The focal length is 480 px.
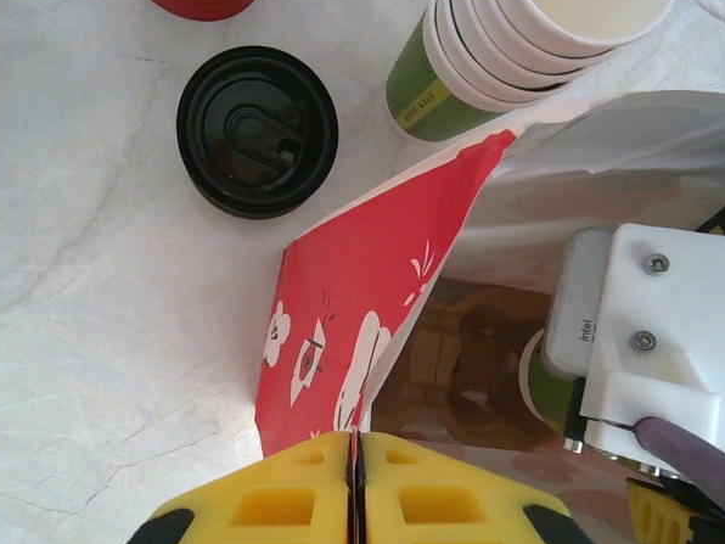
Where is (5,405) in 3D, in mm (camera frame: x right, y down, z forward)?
(-208, 78, 270)

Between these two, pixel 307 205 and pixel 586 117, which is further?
pixel 307 205

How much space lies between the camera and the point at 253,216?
285mm

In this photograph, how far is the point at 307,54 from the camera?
1.107 ft

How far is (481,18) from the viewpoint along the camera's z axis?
0.210 meters

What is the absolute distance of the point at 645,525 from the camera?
178 mm

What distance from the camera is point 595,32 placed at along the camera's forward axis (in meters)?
0.195

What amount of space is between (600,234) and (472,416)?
0.721ft

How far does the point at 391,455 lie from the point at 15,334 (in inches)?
11.28

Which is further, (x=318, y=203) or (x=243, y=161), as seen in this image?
(x=318, y=203)

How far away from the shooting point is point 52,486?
0.902 feet

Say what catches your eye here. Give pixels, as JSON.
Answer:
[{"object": "red paper bag", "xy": [359, 289]}]

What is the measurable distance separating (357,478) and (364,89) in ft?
1.051

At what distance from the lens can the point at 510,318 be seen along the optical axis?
1.070 feet

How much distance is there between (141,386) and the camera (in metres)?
0.293

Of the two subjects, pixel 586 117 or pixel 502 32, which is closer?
pixel 586 117

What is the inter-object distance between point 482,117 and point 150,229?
0.215 meters

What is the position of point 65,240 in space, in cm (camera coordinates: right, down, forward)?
(-18.1, -1.9, 28.5)
